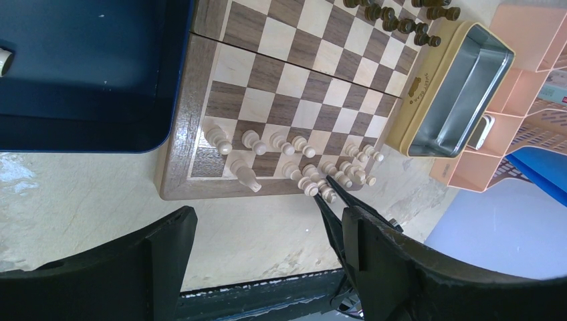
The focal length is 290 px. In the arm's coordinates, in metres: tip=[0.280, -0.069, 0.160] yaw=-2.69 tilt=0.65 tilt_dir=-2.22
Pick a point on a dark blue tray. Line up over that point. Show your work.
Dark blue tray: at (89, 83)
Where the gripper would land: (192, 127)
Offset right in the picture: about -0.060 m
Offset up in the picture: about 0.040 m
Picture right, in the arm's axes = (cos(yaw), sin(yaw)) = (cos(-2.69), sin(-2.69)) = (-0.900, -0.436)
Picture up, in the arm's axes = (-sin(yaw), cos(yaw)) = (0.436, -0.900)
Move = offset right * picture right + offset up * picture up = -0.060 * (-0.900, -0.436) + 0.040 * (0.436, -0.900) = (0.071, -0.010) m
New position = tip + move = (0.280, -0.069) + (0.071, -0.010) = (0.351, -0.079) m
Distance to move = sqrt(0.071^2 + (-0.010)^2) = 0.072 m
Lined up to begin with (within 0.02 m)? 0.072 >= 0.02, so no
